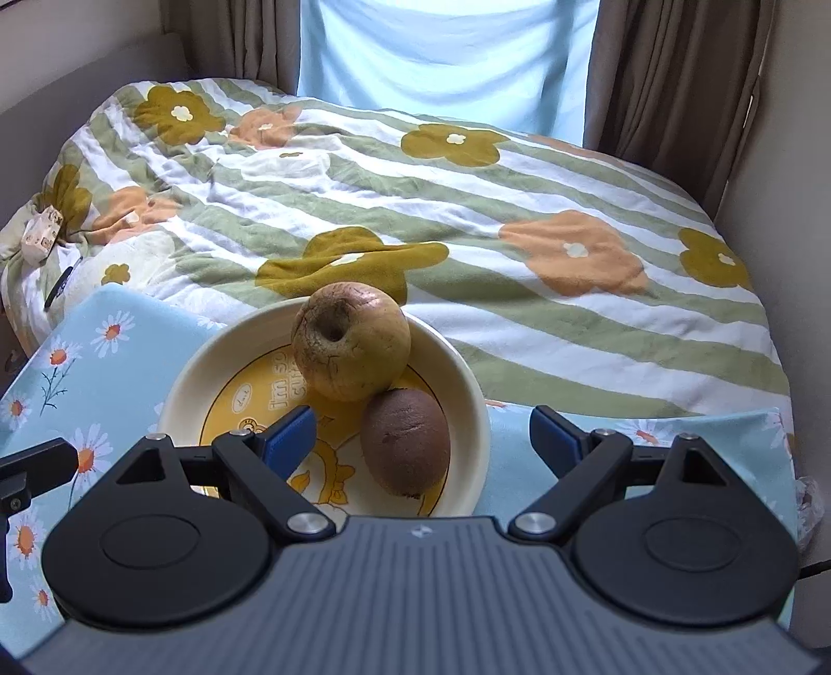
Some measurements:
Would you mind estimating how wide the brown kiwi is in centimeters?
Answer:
~4.8 centimetres
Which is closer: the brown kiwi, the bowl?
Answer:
The brown kiwi
